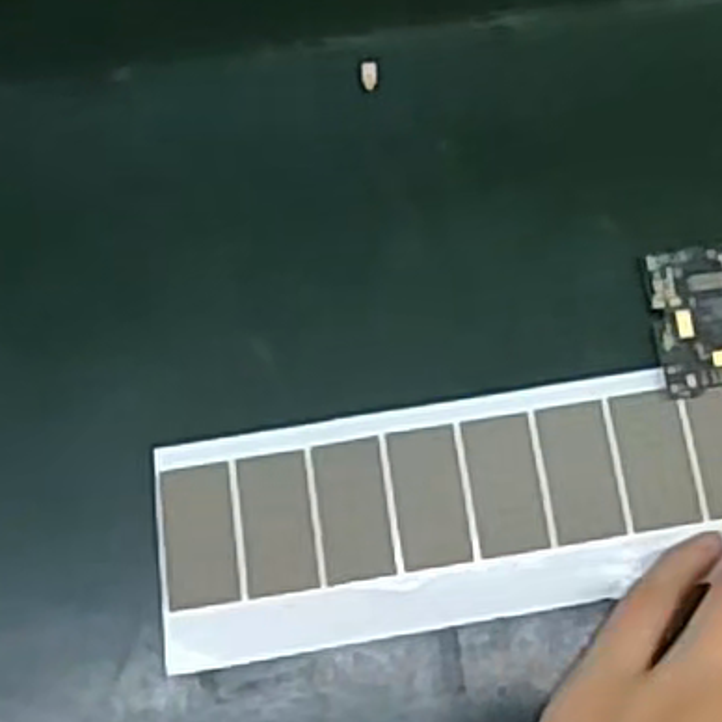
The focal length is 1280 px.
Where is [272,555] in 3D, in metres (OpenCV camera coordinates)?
(-0.025, 0.055, 0.369)

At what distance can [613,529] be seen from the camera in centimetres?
36.2

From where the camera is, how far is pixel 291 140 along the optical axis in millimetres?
402

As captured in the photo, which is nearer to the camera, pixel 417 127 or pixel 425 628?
pixel 425 628

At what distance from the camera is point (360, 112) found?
0.402 m

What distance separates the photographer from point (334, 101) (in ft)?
1.324

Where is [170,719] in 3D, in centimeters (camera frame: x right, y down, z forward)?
(-5.1, 9.7, 36.1)

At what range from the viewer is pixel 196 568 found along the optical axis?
370mm

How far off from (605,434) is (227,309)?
0.388 ft

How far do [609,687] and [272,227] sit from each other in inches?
6.78

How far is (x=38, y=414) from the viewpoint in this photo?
0.385 meters

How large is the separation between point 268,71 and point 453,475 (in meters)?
0.142

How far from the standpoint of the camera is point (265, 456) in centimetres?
37.7

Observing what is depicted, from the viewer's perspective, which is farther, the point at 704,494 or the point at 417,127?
the point at 417,127

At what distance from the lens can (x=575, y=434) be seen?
1.214ft

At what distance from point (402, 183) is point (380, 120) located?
0.022 metres

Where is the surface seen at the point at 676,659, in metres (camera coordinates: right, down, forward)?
(0.076, 0.072, 0.306)

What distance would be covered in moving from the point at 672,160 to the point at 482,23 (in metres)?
0.076

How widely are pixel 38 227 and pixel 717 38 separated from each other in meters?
0.221

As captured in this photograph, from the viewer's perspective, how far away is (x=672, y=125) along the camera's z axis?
395mm

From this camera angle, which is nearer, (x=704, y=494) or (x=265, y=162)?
(x=704, y=494)
